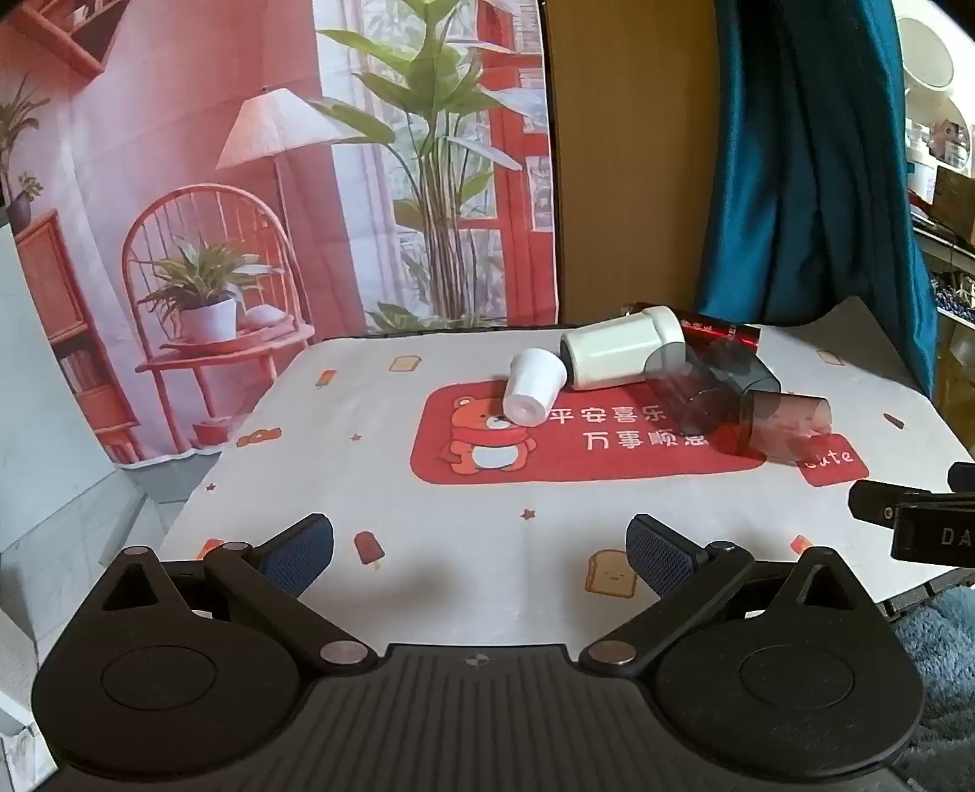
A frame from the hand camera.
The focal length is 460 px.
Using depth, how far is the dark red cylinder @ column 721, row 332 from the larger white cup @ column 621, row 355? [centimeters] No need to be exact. 16 centimeters.
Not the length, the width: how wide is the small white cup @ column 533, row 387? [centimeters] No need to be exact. 6 centimeters.
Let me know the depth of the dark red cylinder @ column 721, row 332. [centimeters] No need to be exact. 51 centimeters.
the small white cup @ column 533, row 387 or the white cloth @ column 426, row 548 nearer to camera The white cloth.
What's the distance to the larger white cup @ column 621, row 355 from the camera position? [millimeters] 484 millimeters.
